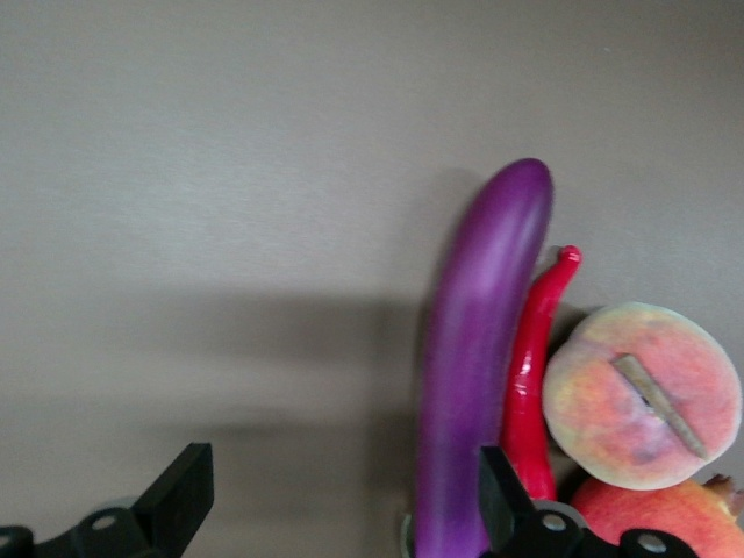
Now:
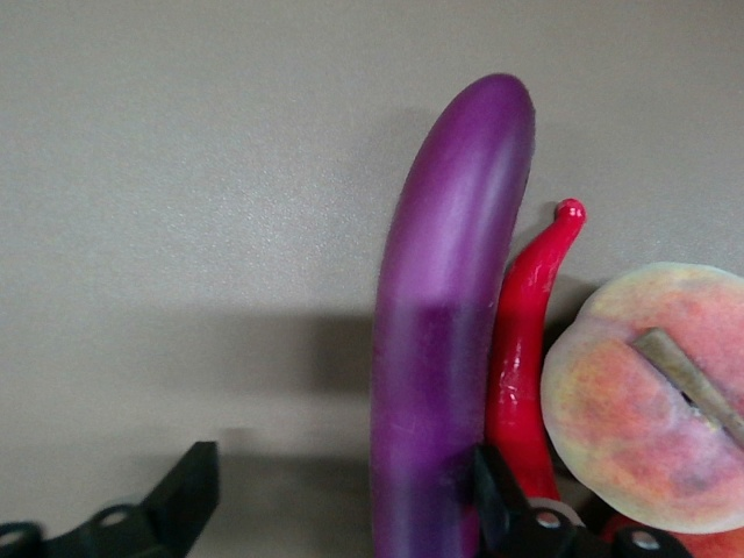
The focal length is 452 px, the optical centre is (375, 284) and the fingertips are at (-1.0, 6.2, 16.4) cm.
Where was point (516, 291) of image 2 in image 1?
[528, 315]
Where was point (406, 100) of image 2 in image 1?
[455, 163]
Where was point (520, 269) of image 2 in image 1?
[531, 298]
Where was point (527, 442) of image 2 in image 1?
[532, 427]
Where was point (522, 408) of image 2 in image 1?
[529, 402]
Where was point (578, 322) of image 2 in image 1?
[573, 342]
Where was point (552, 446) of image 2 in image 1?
[548, 430]
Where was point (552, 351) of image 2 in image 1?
[553, 362]
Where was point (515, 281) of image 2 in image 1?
[527, 308]
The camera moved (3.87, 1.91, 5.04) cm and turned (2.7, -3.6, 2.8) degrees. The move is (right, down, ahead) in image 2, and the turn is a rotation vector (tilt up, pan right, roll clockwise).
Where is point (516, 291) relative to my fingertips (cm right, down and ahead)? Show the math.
In image 1: (528, 315)
Lens distortion: small
With the camera's turn undone = (528, 315) rotated by (-2.7, 3.6, -2.8) degrees = (563, 329)
Disparity in x = 563 - 516 = 47 px
Pixels from centre = 563 - 375 = 188 px
Depth = (focal length * move right - pixels from centre * move ahead) / disparity = (452 * 3.87 - 188 * 5.04) / 47 = (1749.24 - 947.52) / 47 = 801.72 / 47 = 17.1 cm
Right of the camera = (x - centre x) * depth / focal length = (516 - 375) * 17.1 / 452 = 5.3 cm
Down from the camera = (y - centre y) * depth / focal length = (291 - 284) * 17.1 / 452 = 0.3 cm
From the fingertips = (right, down, depth) - fingertips = (5.3, 0.3, 17.1) - (-1.0, 6.2, 16.4) = (6.3, -5.9, 0.7) cm
Between the fingers? no
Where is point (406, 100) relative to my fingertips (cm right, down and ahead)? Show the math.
In image 1: (455, 163)
Lens distortion: small
With the camera's turn undone = (455, 163) rotated by (-2.7, 3.6, -2.8) degrees = (478, 180)
Disparity in y = 180 - 100 = 80 px
Pixels from centre = 180 - 284 = -104 px
Depth = (focal length * move down - pixels from centre * move ahead) / disparity = (452 * 1.91 - (-104) * 5.04) / 80 = (863.32 - (-524.16)) / 80 = 1387.48 / 80 = 17.3 cm
Right of the camera = (x - centre x) * depth / focal length = (406 - 375) * 17.3 / 452 = 1.2 cm
Down from the camera = (y - centre y) * depth / focal length = (100 - 284) * 17.3 / 452 = -7.0 cm
From the fingertips = (right, down, depth) - fingertips = (1.2, -7.0, 17.3) - (-1.0, 6.2, 16.4) = (2.2, -13.2, 0.9) cm
Between the fingers? no
